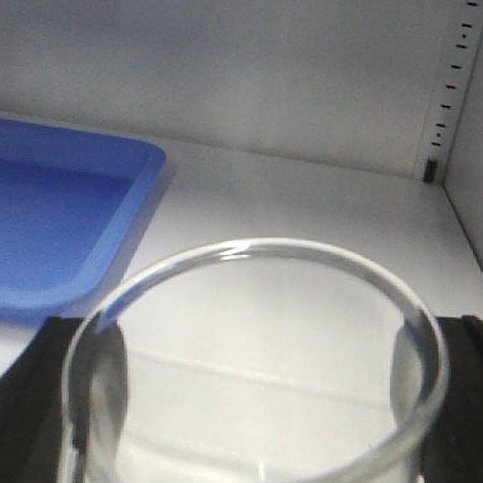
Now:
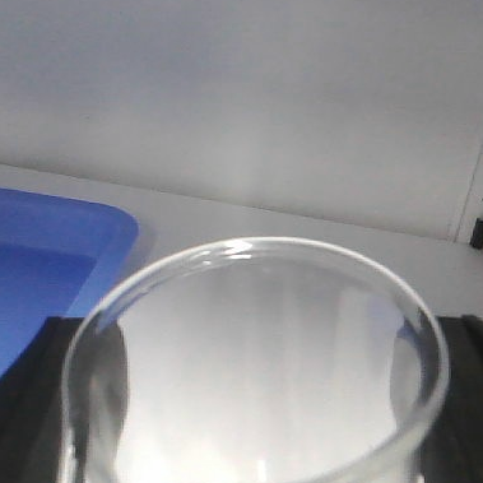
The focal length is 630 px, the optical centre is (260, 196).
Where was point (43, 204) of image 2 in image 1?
[92, 140]
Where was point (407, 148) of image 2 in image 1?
[371, 103]
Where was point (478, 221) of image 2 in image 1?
[428, 161]
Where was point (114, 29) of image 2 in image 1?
[139, 10]
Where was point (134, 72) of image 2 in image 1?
[155, 43]
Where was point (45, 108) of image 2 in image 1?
[83, 74]
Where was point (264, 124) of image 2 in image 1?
[258, 84]
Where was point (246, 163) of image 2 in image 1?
[244, 117]
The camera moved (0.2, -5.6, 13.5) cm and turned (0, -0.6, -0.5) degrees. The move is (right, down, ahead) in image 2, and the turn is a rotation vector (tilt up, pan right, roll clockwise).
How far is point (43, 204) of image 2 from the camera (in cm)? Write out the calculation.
Match in image 1: (92, 140)
Lens distortion: small
Corrected for the turn = (92, 140) rotated by (0, 0.6, 0.5) degrees = (100, 139)
Shift in y = 139 - 204 = -65 px
Pixels from centre = 139 - 196 = -57 px
Depth = (focal length · move down - pixels from centre · move ahead) / shift = (630 · (-5.6) - (-57) · 13.5) / (-65) = (-3528 - (-769.5)) / (-65) = -2758.5 / (-65) = 42.4 cm
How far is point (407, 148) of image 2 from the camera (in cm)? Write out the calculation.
Match in image 1: (371, 103)
Lens distortion: small
Corrected for the turn = (371, 103) rotated by (0, 0.6, 0.5) degrees = (379, 104)
Shift in y = 104 - 148 = -44 px
Pixels from centre = 104 - 196 = -92 px
Depth = (focal length · move down - pixels from centre · move ahead) / shift = (630 · (-5.6) - (-92) · 13.5) / (-44) = (-3528 - (-1242)) / (-44) = -2286 / (-44) = 52.0 cm
